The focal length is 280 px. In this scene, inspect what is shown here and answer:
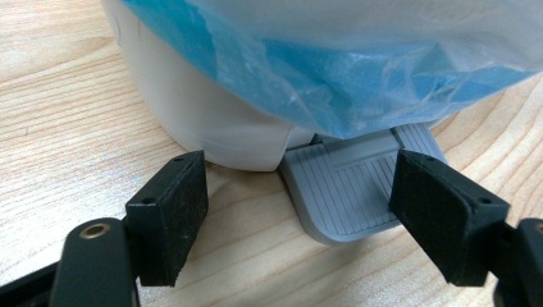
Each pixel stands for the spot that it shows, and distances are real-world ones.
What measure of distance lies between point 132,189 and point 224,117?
0.167ft

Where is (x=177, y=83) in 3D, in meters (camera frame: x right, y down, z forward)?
(-0.026, -0.019, 0.076)

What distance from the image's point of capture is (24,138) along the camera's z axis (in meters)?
0.108

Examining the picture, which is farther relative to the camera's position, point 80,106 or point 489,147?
point 489,147

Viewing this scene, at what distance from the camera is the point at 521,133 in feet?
0.498

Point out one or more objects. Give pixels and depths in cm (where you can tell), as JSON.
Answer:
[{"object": "ribbed grey foot pedal", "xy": [348, 192], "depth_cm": 9.5}, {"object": "blue-tinted bag hem", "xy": [320, 83]}]

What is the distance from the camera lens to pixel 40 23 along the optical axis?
14.2 centimetres

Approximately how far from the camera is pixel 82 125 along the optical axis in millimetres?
115

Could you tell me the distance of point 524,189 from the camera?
13.1 cm

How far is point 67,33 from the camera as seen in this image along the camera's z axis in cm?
14.1

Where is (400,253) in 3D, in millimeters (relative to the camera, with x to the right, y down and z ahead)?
(50, 39, 107)

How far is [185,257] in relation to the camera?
73 mm

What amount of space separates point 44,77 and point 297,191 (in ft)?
0.409

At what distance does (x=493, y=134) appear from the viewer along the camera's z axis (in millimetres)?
148

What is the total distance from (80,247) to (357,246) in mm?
89

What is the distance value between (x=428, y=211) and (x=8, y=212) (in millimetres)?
133

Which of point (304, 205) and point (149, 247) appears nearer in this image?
point (149, 247)
